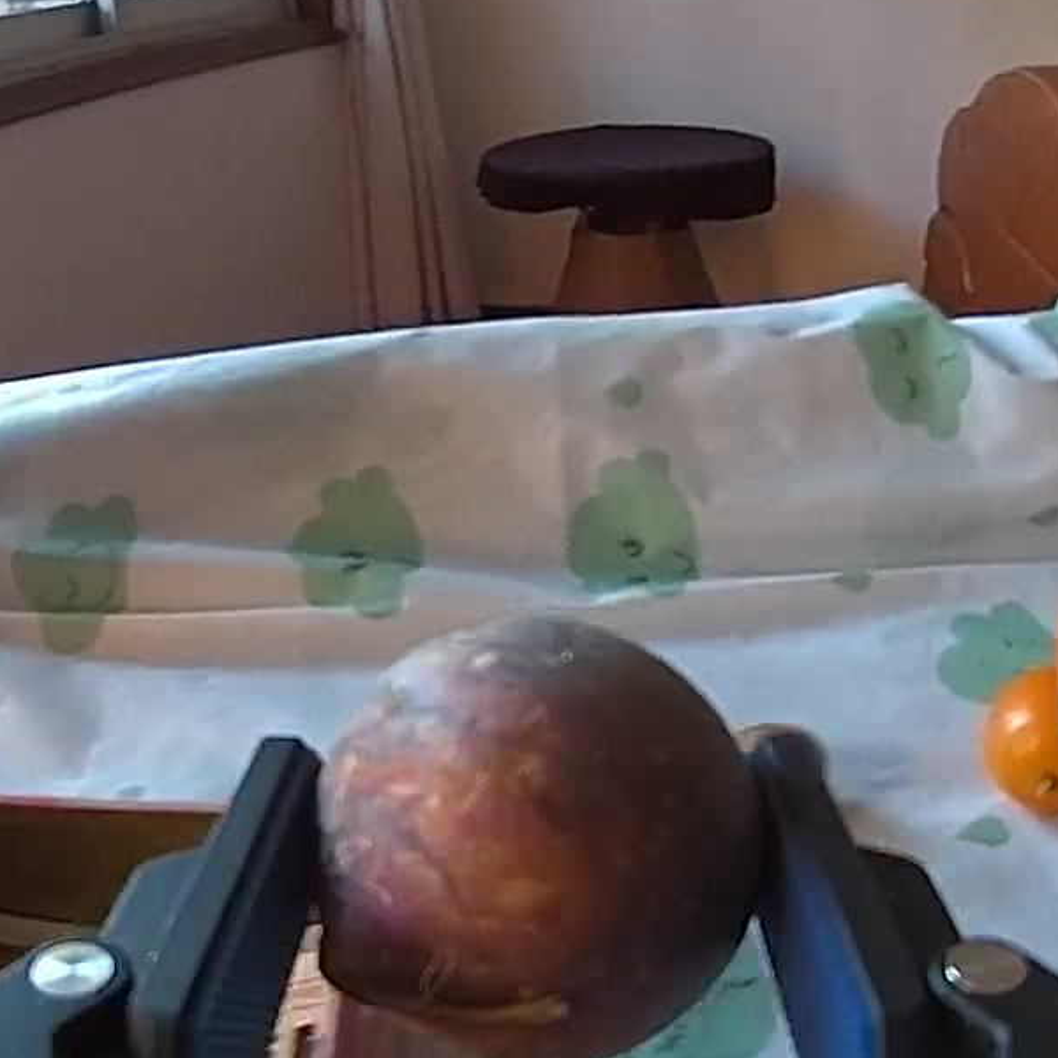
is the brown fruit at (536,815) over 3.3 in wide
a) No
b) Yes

a)

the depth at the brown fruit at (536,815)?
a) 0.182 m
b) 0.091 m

b)

